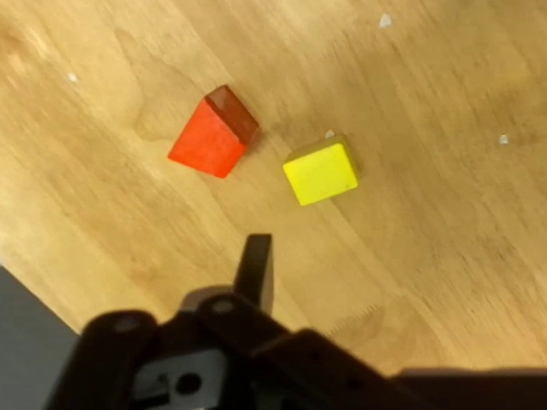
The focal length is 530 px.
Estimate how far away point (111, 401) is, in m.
0.085
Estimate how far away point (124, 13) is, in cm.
29.4
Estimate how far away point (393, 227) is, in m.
0.335
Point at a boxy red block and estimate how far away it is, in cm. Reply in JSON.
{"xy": [219, 133], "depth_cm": 27.4}
